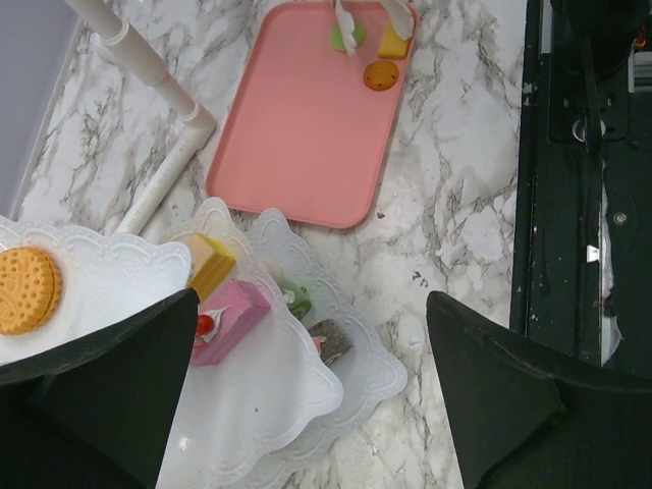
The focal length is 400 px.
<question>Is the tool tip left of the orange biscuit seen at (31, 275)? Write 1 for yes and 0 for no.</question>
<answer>0</answer>
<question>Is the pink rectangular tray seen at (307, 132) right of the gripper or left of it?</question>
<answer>left</answer>
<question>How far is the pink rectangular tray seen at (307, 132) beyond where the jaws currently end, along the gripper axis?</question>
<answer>35.4 centimetres</answer>
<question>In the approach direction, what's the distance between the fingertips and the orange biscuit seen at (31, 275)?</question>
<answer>4.4 centimetres</answer>
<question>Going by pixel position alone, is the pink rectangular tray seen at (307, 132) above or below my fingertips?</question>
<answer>above</answer>
